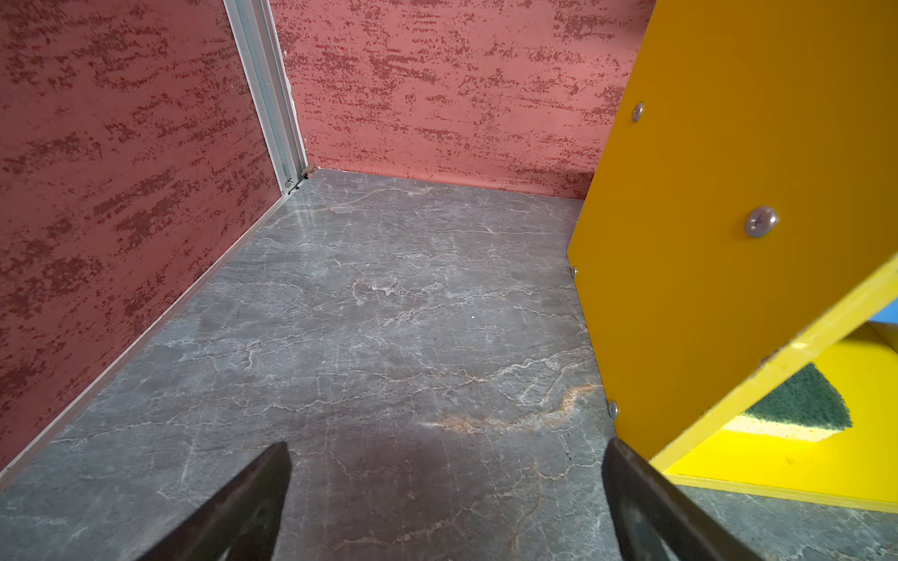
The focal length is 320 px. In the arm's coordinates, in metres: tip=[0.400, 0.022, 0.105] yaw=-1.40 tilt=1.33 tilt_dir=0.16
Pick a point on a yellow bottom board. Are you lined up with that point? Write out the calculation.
Yellow bottom board: at (818, 468)
Going straight down, the gripper lands at: (432, 546)
Error right in the picture ≈ 0.220 m
Error up in the picture ≈ 0.030 m
Picture right, in the arm's axes = (cos(yaw), sin(yaw)) = (cos(-1.40), sin(-1.40)) = (0.170, -0.985)
Picture up, in the arm's axes = (-sin(yaw), cos(yaw)) = (0.985, 0.170)
Move = error right · picture right + error up · picture up = 0.220 · (0.170, -0.985) + 0.030 · (0.985, 0.170) = (0.067, -0.212) m
New position = tip + move = (0.400, 0.022) + (0.067, -0.212) = (0.467, -0.190) m
Distance to move = √(0.067² + (-0.212)²) = 0.222 m
Lined up (within 0.02 m)? 0.222 ≥ 0.02, so no
